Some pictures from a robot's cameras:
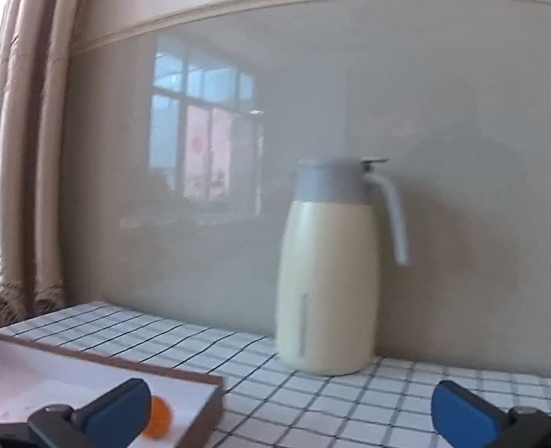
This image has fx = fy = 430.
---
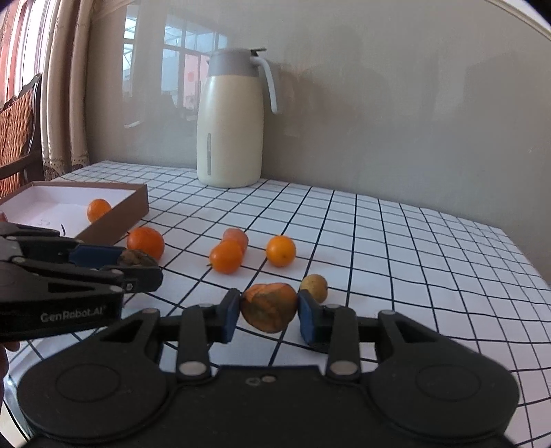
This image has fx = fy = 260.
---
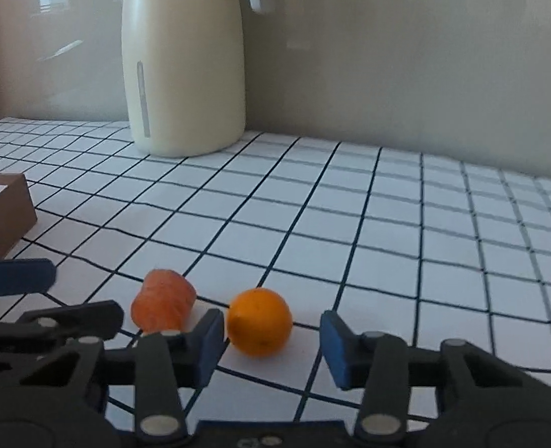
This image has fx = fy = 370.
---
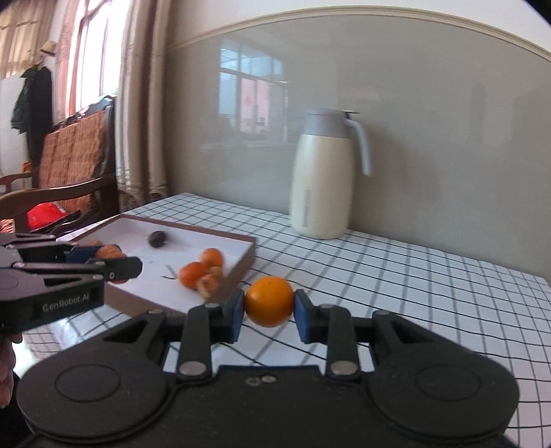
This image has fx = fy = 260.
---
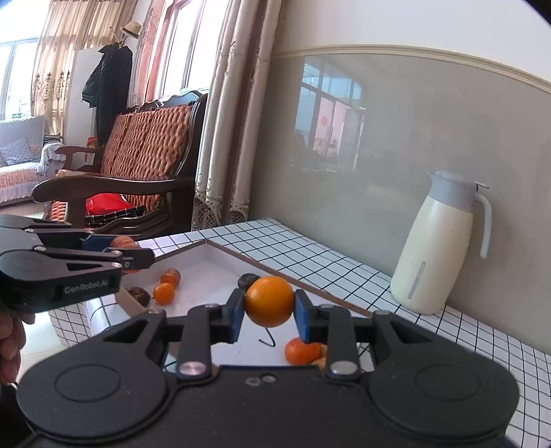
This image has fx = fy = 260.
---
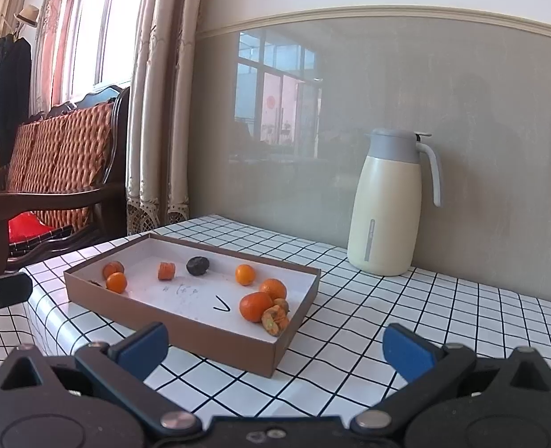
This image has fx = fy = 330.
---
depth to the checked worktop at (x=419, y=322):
18 inches
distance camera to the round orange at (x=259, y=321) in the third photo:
7 inches
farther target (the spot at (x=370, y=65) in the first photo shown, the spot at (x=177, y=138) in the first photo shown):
The spot at (x=177, y=138) in the first photo shown
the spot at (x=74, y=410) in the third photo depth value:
2 inches
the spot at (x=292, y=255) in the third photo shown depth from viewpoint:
10 inches
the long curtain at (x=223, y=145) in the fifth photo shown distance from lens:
30 inches
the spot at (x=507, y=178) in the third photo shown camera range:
14 inches
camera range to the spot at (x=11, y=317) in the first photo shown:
30 inches
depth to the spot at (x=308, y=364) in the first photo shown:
21 inches
